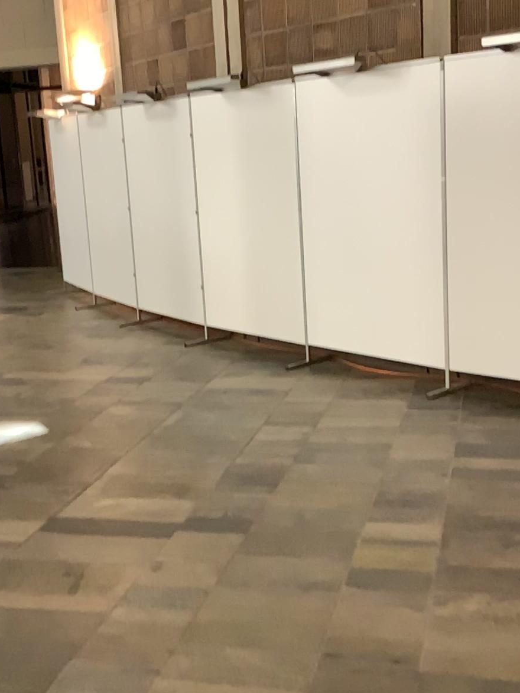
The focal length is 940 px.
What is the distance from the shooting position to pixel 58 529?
13.0 feet

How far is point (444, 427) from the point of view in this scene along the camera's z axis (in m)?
4.97

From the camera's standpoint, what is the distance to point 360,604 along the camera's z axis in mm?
3218

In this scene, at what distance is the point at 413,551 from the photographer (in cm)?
358

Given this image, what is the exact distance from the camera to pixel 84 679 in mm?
2858

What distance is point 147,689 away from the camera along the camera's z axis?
279 centimetres

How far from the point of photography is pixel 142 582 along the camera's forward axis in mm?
3461

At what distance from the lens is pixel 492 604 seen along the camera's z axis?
10.4 feet

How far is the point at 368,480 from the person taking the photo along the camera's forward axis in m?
4.31
